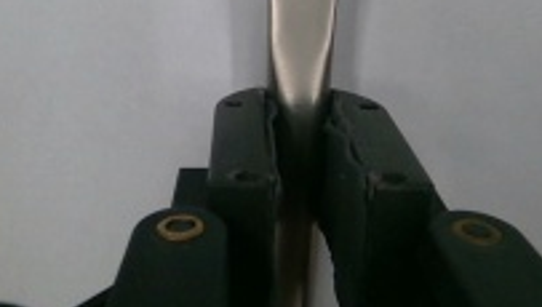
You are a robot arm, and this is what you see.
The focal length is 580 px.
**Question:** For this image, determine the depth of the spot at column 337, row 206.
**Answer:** 8.6 centimeters

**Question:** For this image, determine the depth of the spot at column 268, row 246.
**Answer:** 7.6 centimeters

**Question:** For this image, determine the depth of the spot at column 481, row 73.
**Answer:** 11.7 centimeters

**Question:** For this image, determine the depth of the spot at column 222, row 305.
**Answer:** 5.9 centimeters

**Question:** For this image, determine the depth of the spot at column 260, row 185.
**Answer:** 7.3 centimeters

